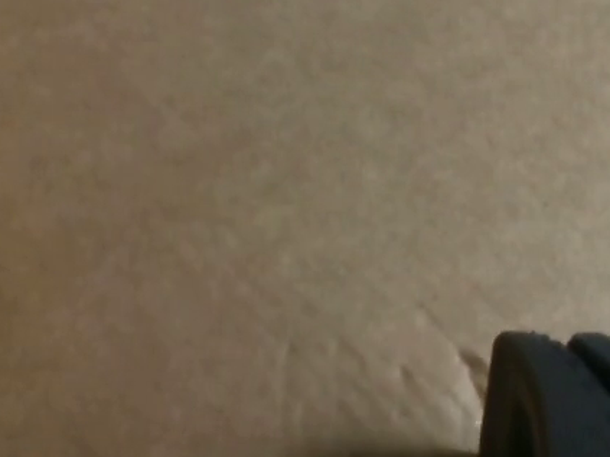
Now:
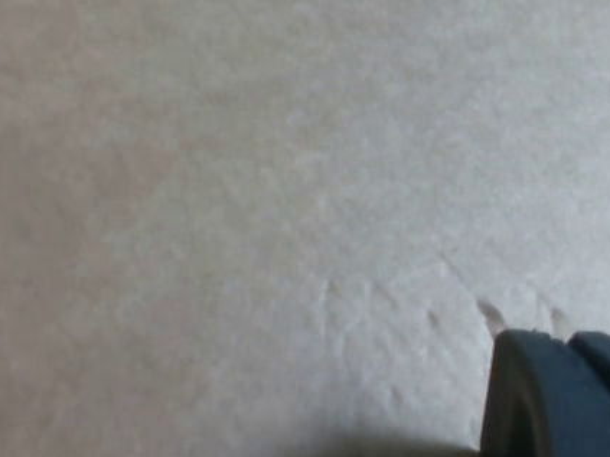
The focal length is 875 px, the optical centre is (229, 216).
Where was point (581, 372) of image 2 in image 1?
on the gripper
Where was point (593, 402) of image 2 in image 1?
on the gripper
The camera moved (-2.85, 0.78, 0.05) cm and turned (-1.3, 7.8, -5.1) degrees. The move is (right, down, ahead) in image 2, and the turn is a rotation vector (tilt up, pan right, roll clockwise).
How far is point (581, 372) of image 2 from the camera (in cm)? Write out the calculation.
Same point in image 1: it moves with the camera, so can't triangulate
Depth by eye ≈ 10.4 cm
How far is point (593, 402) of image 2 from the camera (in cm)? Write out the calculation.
Same point in image 1: it moves with the camera, so can't triangulate
Depth by eye ≈ 9.6 cm
